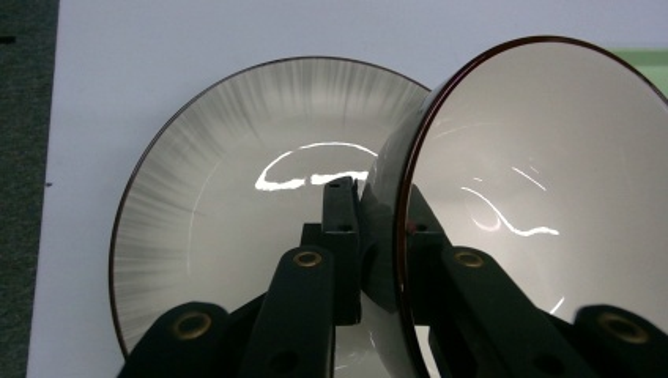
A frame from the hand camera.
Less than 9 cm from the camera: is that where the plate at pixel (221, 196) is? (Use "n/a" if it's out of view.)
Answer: No
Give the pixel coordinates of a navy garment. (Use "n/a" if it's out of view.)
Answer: n/a
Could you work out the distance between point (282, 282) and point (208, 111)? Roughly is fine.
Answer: 18 cm
